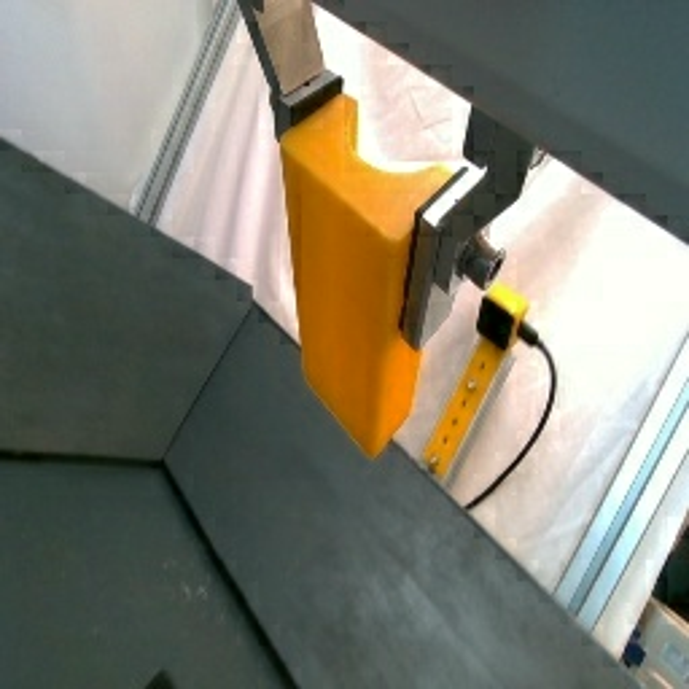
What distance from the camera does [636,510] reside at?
0.40 metres

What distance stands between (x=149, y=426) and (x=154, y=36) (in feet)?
2.38

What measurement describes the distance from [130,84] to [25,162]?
593 millimetres

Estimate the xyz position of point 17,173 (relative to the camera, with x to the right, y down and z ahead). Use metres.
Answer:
(-0.286, -0.117, 0.374)

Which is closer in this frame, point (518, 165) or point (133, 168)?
point (518, 165)

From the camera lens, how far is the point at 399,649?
34.6 centimetres

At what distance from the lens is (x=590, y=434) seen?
0.46 metres

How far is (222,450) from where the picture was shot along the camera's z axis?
46.1 centimetres

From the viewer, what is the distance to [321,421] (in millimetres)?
486

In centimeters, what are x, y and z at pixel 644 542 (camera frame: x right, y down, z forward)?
(29.4, 13.9, 39.8)

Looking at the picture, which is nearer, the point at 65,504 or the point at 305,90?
the point at 305,90

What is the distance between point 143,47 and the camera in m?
0.87

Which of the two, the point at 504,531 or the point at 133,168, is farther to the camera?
the point at 133,168

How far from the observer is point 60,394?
1.235 ft

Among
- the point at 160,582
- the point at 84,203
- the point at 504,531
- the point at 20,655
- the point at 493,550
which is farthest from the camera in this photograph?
the point at 504,531

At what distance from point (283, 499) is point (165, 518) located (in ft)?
0.38

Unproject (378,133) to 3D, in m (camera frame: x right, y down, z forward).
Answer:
(0.069, -0.266, 0.696)

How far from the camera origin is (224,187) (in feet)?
2.72

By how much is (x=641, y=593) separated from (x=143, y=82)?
1.05 m

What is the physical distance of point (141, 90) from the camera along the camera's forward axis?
896 millimetres

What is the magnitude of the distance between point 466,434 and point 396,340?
391 mm

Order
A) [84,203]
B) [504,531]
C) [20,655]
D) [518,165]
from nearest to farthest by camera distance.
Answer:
[518,165] → [20,655] → [84,203] → [504,531]

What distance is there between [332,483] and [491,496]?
201 millimetres
